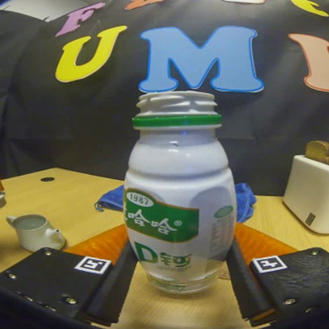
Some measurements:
Pixel (200,132) has a depth from the camera of 8 centimeters.
In camera coordinates, pixel (175,142) has a depth of 8 centimeters.
The range from the camera to pixel (79,166) is 64 centimeters.
Looking at pixel (94,74) and pixel (285,154), the camera sits closer to pixel (285,154).
The camera sees pixel (59,160) at a depth of 66 centimeters.
